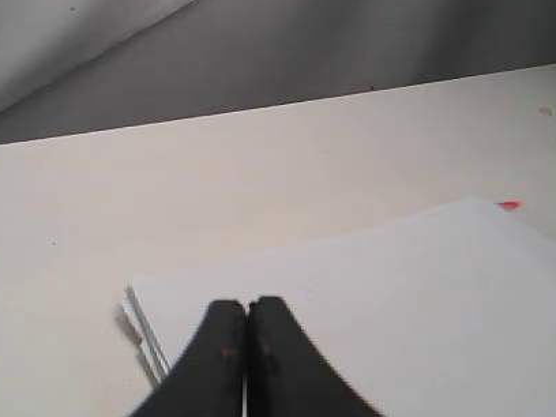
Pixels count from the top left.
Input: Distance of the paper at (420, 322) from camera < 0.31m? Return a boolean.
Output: False
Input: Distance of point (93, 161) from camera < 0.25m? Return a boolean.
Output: False
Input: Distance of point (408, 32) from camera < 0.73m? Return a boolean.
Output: False
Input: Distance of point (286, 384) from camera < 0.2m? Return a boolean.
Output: True
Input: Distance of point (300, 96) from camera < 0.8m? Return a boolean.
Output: False
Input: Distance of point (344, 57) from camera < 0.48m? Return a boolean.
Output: False
